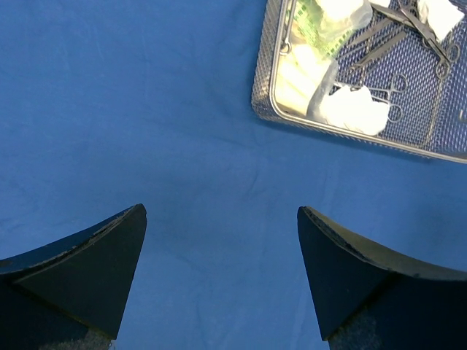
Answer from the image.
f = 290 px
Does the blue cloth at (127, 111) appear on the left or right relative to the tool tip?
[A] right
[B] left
[B]
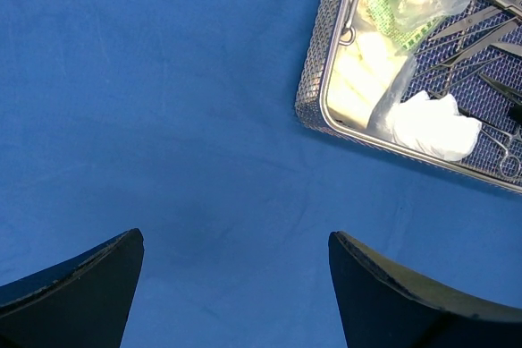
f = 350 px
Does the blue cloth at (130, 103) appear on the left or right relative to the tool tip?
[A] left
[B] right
[A]
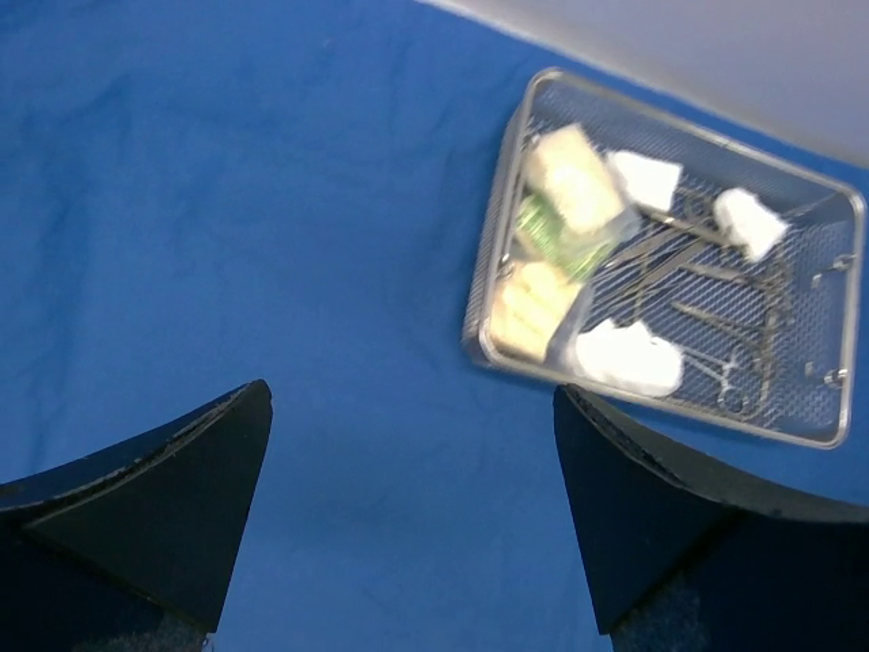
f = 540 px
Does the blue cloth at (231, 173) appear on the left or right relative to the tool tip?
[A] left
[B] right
[A]
